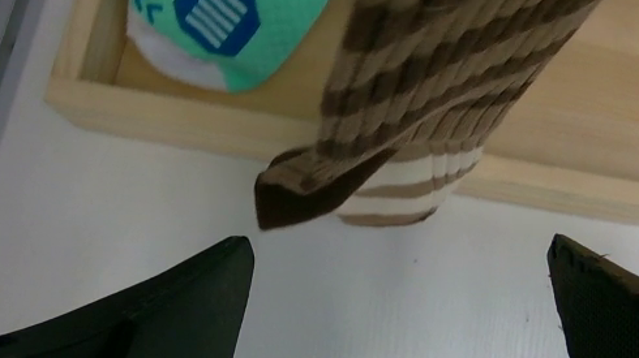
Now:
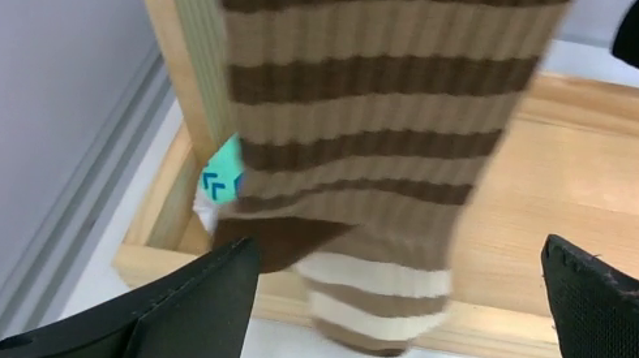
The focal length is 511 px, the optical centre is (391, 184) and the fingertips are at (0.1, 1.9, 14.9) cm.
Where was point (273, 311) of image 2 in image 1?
[241, 150]
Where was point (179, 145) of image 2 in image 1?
out of view
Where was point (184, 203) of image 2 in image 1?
[116, 25]
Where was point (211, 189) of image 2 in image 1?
[146, 11]
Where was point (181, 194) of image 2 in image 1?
[111, 14]
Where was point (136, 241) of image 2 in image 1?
[67, 74]
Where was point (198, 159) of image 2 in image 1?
out of view
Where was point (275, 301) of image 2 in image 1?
[247, 142]
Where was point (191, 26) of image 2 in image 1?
out of view
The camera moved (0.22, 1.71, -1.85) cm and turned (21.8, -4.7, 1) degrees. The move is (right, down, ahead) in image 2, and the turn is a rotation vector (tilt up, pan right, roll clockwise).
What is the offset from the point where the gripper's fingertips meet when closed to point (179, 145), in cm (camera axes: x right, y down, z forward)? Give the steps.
Match in image 1: out of view, so can't triangulate
Depth by eye ≈ 34.9 cm
Right of the camera = (x − centre x) × depth ÷ focal length = (179 − 391) × 34.9 ÷ 511 = -14.5 cm
Down from the camera = (y − centre y) × depth ÷ focal length = (145 − 184) × 34.9 ÷ 511 = -2.7 cm
From the fingertips = (right, down, depth) − fingertips = (-14.5, -2.7, 34.9) − (0.1, 1.9, 14.9) = (-14.6, -4.6, 20.0) cm
Would the fingertips close on that exact spot? no
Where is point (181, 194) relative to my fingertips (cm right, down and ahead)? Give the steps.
Match in image 1: (111, 14)
Lens distortion: small, but there's too little parallax to triangulate reliably
Depth by eye ≈ 34.9 cm
Right of the camera = (x − centre x) × depth ÷ focal length = (181 − 391) × 34.9 ÷ 511 = -14.3 cm
Down from the camera = (y − centre y) × depth ÷ focal length = (194 − 184) × 34.9 ÷ 511 = 0.7 cm
From the fingertips = (right, down, depth) − fingertips = (-14.3, 0.7, 34.9) − (0.1, 1.9, 14.9) = (-14.4, -1.2, 20.0) cm
Would the fingertips close on that exact spot? no
